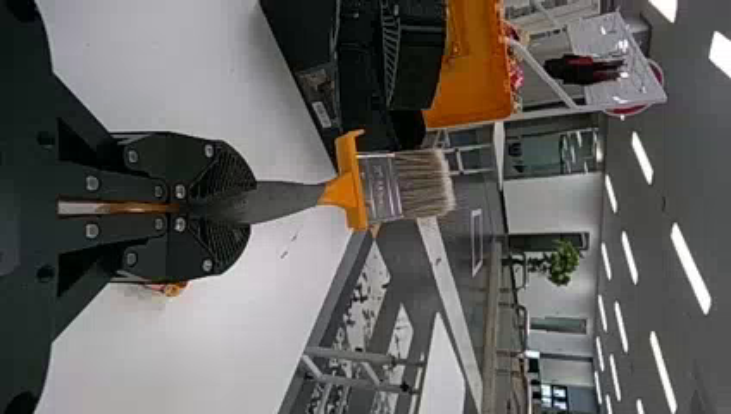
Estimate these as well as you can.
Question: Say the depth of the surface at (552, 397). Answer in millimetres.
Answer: Depth: 10496 millimetres.

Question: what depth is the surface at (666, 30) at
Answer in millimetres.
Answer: That's 4763 millimetres.

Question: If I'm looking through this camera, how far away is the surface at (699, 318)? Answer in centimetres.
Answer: 433.1 centimetres, roughly.

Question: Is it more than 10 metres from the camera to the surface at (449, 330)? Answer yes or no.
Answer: no

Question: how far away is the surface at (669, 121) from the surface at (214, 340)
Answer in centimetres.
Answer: I'd say 611.9 centimetres.

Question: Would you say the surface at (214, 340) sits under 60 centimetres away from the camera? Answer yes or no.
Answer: yes

